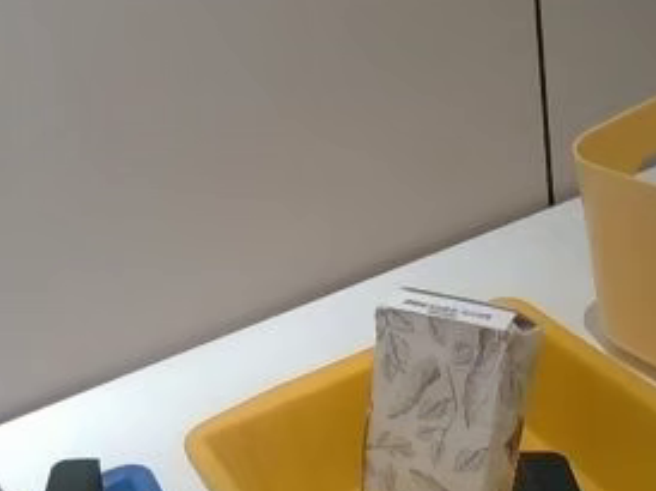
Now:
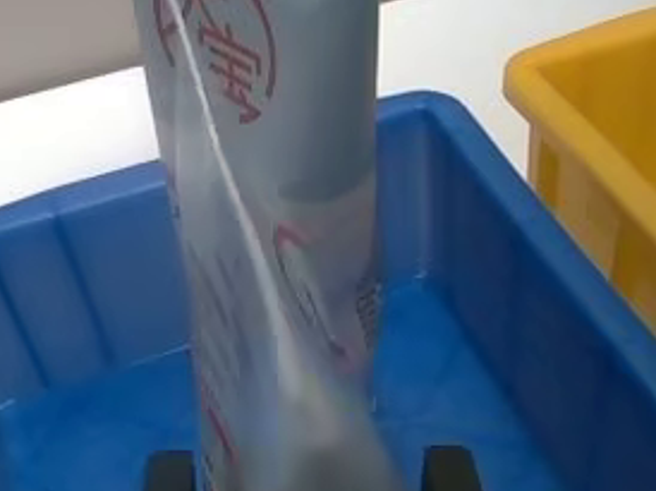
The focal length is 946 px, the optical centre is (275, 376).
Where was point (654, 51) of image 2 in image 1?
[296, 409]
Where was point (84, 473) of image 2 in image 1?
out of view
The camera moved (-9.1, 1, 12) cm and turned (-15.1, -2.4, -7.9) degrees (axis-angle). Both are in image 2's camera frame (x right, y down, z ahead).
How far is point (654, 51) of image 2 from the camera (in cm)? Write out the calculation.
Same point in image 1: (296, 409)
Lens distortion: small
With the camera's turn undone = (296, 409) rotated by (15.1, 2.4, 7.9) degrees = (350, 162)
Shift in x = 350 - 654 = -304 px
Pixels from centre = 350 - 275 = 75 px
Depth = (focal length · move right - pixels from centre · move ahead) / shift = (946 · (-9.1) - 75 · 12) / (-304) = (-8608.6 - 900) / (-304) = -9508.6 / (-304) = 31.3 cm
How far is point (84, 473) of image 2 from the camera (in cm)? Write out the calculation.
Same point in image 1: out of view, so can't triangulate
Depth ≈ 30.5 cm
